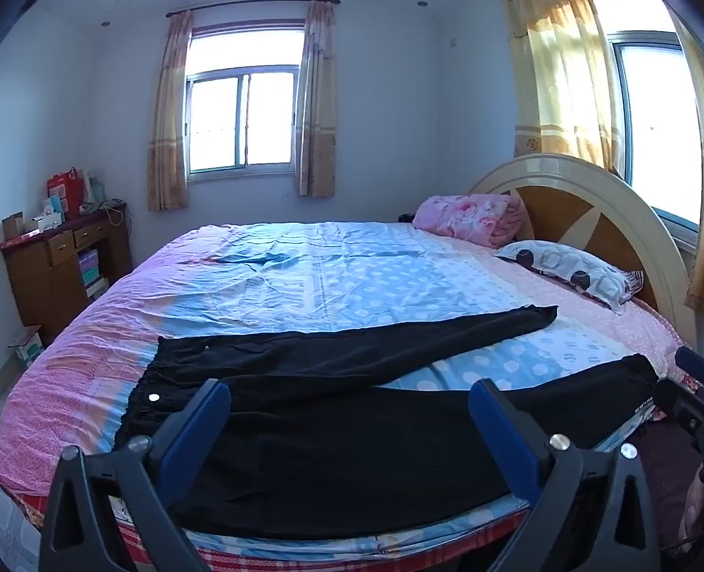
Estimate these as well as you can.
- extra depth of pixel (x=176, y=180) over pixel (x=310, y=460): 1.7 m.
- foreground pick, pixel (x=426, y=157) vs pixel (x=272, y=75): Pixel (x=272, y=75).
- pixel (x=469, y=167) to pixel (x=310, y=460) dist: 2.2 m.
- farthest of pixel (x=276, y=424) and pixel (x=469, y=167): Pixel (x=469, y=167).
- straight-line distance pixel (x=272, y=75) to pixel (x=276, y=424): 2.7 m.
- camera-to-pixel (x=448, y=300) distance: 0.7 m.
- 3D distance between pixel (x=426, y=157) and pixel (x=176, y=180): 2.2 m.
